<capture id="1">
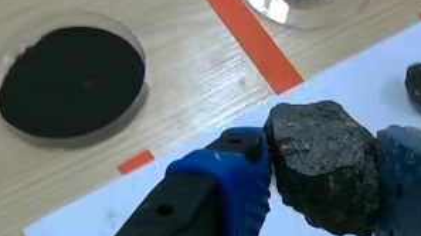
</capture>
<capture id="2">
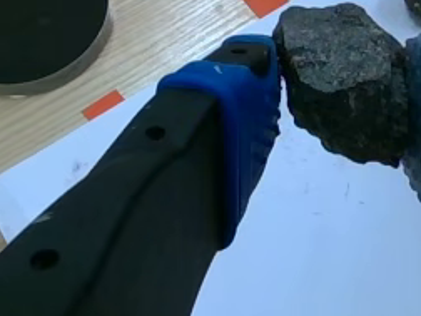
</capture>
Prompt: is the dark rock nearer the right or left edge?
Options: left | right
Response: right

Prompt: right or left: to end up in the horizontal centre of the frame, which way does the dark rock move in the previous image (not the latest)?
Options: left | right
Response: left

